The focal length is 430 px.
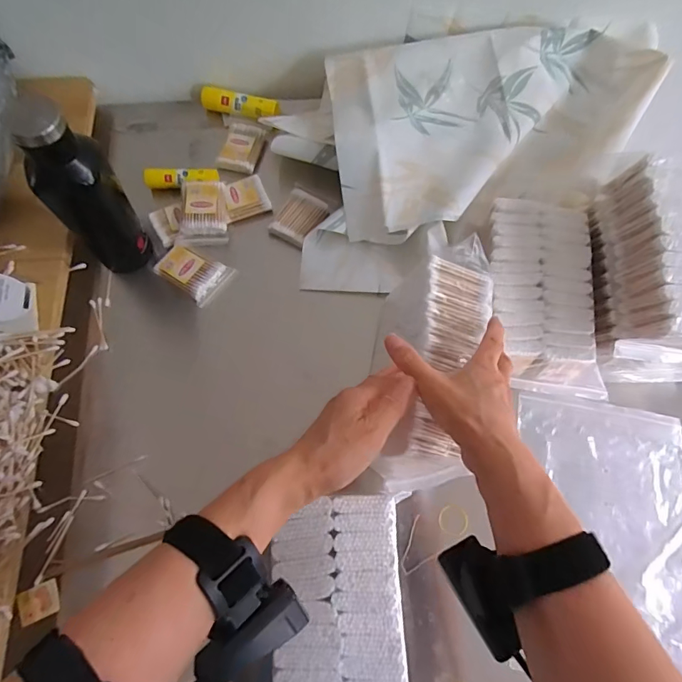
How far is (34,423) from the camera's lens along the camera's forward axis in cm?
44.7

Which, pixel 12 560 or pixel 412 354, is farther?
pixel 12 560

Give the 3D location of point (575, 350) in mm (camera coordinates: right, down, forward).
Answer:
(248, 10, 458)

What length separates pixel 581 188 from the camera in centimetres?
52.9

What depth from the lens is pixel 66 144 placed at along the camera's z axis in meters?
0.40

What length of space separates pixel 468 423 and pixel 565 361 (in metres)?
0.22

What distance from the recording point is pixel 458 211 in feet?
1.70

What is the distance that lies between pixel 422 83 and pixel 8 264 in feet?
1.80

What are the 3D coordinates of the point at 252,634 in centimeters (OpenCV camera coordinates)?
(-5.4, 18.0, 26.7)

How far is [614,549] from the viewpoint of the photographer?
461mm

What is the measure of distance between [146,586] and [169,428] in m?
0.46

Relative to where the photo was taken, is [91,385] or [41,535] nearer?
[41,535]

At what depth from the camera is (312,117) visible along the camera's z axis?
0.57 meters

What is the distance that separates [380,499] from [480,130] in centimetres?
45.4

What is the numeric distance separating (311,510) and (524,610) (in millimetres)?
203

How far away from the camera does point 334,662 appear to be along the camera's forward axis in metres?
0.36

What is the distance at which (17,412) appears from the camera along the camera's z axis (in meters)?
0.44

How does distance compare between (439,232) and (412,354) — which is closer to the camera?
(412,354)

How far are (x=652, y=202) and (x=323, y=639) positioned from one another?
0.51m

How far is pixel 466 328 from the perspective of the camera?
423 mm

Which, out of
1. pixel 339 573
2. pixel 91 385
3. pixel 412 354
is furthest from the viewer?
pixel 91 385

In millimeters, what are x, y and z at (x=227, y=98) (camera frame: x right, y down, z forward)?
(-160, -342, 612)

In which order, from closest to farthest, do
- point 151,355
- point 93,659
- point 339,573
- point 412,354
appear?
point 93,659 → point 412,354 → point 339,573 → point 151,355
